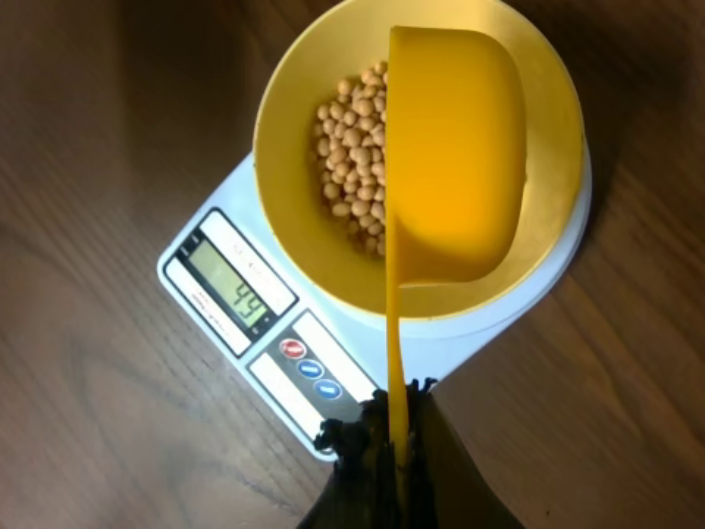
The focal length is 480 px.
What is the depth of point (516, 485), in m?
0.264
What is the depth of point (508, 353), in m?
0.255
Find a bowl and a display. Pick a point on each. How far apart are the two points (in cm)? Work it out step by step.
Bowl: at (340, 44), depth ≈ 18.1 cm
Display: at (206, 259), depth ≈ 26.0 cm
Gap across the image ≈ 11.4 cm
Depth gap = 26.0 - 18.1 = 7.9 cm
Total distance = √(gap across the image² + depth gap²) = √(11.4² + 7.9²) = 13.9 cm
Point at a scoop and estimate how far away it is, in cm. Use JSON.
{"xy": [441, 171], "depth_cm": 10.1}
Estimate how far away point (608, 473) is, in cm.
25.4
